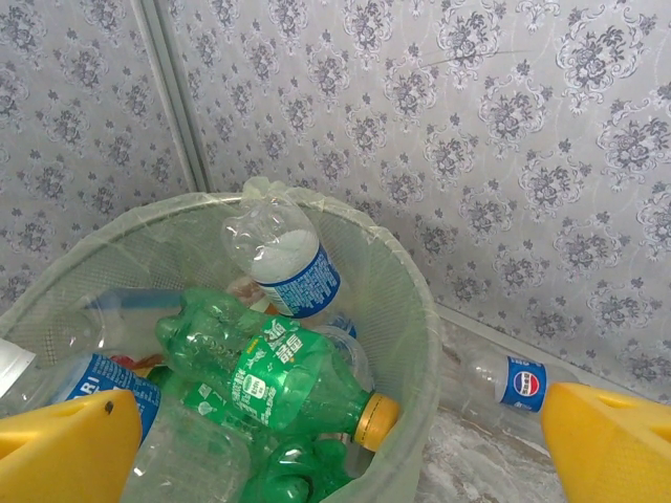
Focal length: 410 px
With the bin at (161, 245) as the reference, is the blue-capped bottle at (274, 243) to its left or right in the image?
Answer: right
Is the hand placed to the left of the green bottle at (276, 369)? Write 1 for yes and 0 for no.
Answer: 0
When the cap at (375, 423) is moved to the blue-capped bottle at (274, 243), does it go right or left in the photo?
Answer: left
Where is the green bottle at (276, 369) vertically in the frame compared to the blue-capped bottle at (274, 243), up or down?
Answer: down
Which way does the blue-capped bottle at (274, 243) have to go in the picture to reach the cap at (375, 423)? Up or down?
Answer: down
